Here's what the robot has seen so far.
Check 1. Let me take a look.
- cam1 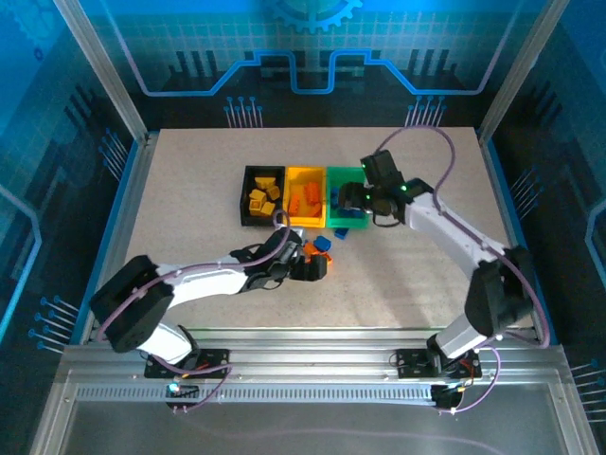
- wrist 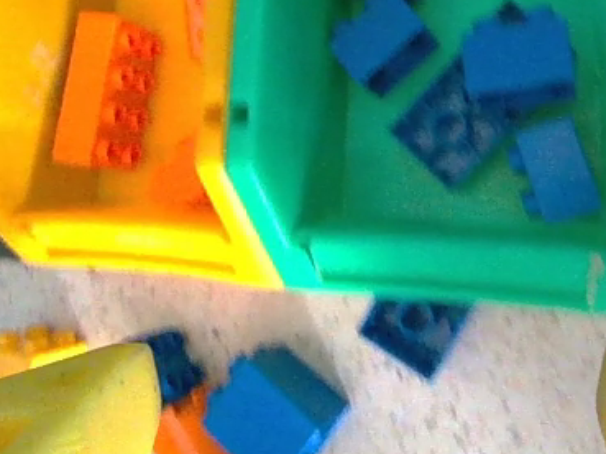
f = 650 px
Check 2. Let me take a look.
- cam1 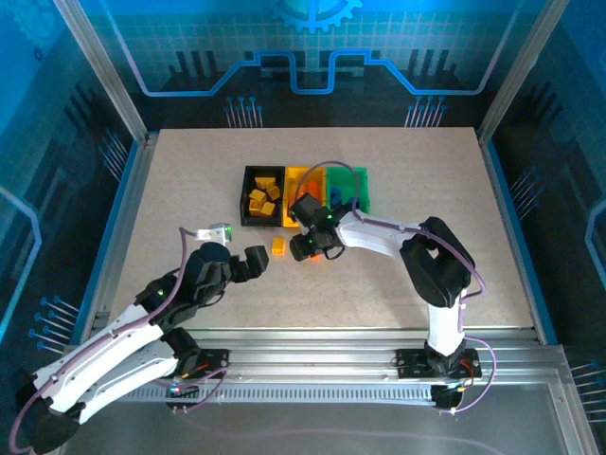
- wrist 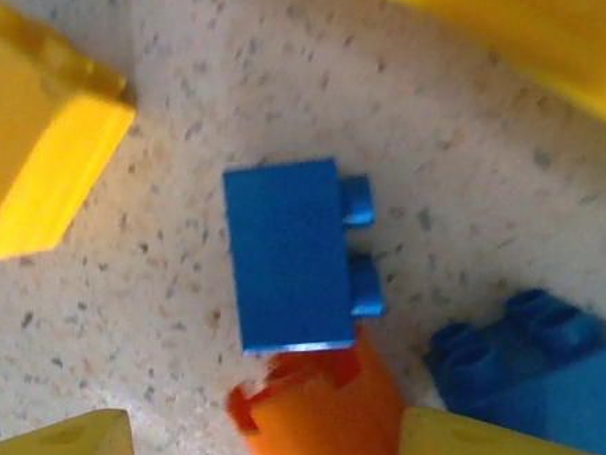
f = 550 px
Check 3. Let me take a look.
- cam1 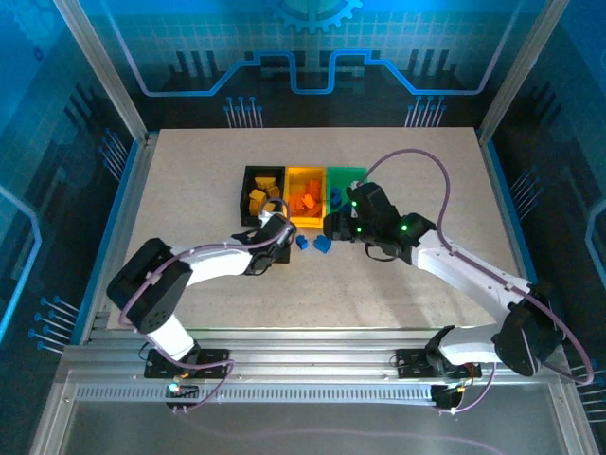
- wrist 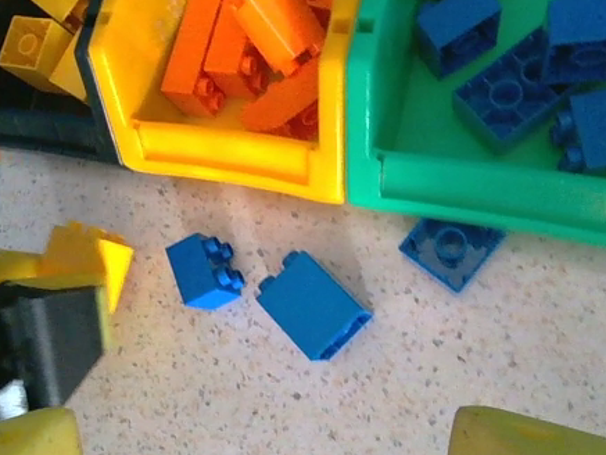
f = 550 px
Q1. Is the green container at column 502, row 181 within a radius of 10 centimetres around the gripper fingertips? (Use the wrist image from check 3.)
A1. Nope

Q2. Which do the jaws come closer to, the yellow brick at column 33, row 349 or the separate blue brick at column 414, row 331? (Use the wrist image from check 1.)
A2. separate blue brick

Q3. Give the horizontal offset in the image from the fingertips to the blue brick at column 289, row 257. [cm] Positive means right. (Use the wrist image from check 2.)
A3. +0.4

